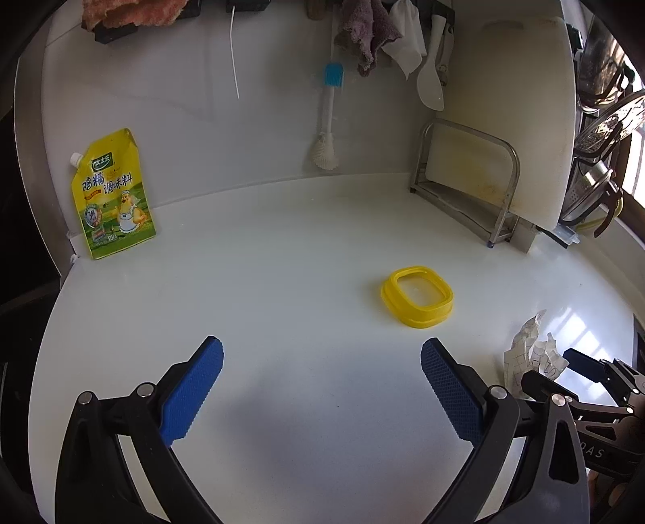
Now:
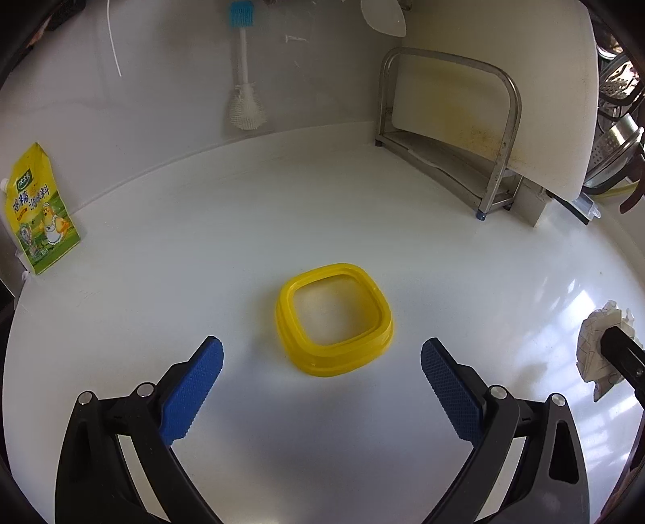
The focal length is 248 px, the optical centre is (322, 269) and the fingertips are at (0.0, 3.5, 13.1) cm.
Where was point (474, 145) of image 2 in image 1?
[486, 195]
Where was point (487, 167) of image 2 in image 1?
[495, 211]
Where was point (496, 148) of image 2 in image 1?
[502, 198]
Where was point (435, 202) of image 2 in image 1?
[455, 234]
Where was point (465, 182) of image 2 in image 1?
[479, 221]
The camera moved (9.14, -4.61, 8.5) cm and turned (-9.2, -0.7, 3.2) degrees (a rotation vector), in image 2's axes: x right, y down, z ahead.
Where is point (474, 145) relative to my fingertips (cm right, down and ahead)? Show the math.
In image 1: (486, 195)
Lens distortion: too large to triangulate
Depth ≈ 20.6 cm
Right of the camera ≈ 16.4 cm
Down from the camera ≈ -13.5 cm
Offset = (right, down, depth) − fingertips = (16.4, -13.5, 20.6) − (0.0, 3.5, 13.1) = (16.4, -17.0, 7.5) cm
Between the fingers? no
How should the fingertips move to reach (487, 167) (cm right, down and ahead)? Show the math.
In image 1: (495, 211)
Lens distortion: too large to triangulate
Depth ≈ 22.5 cm
Right of the camera ≈ 19.3 cm
Down from the camera ≈ -12.0 cm
Offset = (right, down, depth) − fingertips = (19.3, -12.0, 22.5) − (0.0, 3.5, 13.1) = (19.3, -15.5, 9.4) cm
Between the fingers? no
